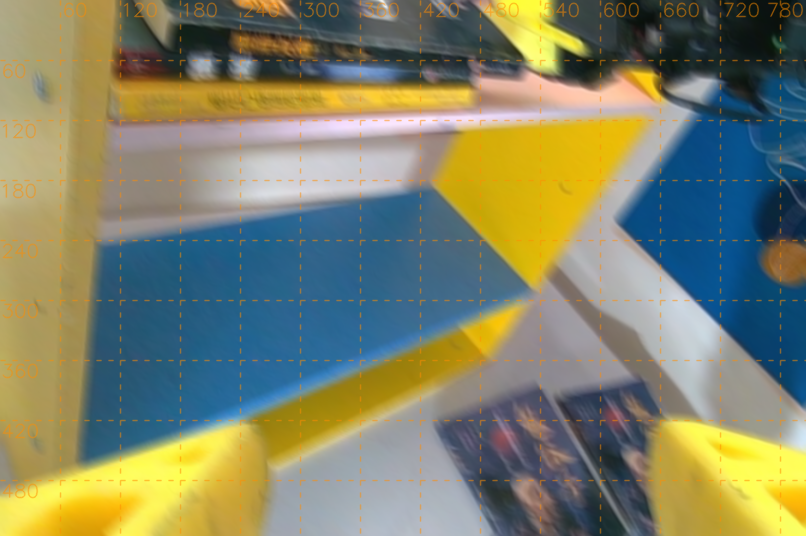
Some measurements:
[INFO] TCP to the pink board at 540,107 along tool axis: 0.356 metres
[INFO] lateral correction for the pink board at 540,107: Right
